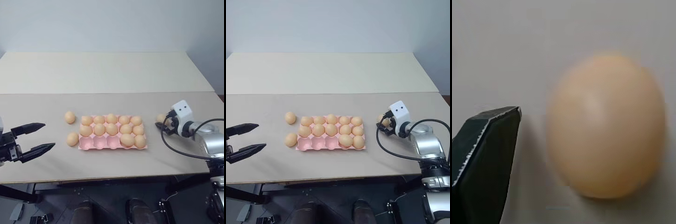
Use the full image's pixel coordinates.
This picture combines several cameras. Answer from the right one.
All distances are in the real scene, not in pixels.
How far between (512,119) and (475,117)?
0.013m

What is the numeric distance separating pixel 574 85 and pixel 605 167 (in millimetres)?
26

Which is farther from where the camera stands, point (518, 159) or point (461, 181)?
point (518, 159)

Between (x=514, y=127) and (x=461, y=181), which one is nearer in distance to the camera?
(x=461, y=181)

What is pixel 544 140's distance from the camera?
107mm

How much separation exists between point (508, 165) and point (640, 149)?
0.038m

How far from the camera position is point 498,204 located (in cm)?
7.8

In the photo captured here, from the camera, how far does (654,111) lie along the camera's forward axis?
89 mm

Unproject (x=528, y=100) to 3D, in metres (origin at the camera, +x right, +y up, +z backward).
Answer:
(-0.013, 0.004, -0.112)

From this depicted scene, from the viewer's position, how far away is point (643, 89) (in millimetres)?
89

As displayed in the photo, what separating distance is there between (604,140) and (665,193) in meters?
0.035

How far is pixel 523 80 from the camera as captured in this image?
0.117m

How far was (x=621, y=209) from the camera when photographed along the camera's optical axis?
9.7 centimetres

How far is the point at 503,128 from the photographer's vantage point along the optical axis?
8.2 cm

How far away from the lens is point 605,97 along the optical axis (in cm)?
8.5

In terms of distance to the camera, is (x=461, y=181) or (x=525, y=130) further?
(x=525, y=130)

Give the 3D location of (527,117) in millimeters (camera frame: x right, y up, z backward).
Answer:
(-13, -2, -109)

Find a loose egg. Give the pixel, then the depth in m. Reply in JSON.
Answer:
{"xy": [607, 126], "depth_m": 0.082}
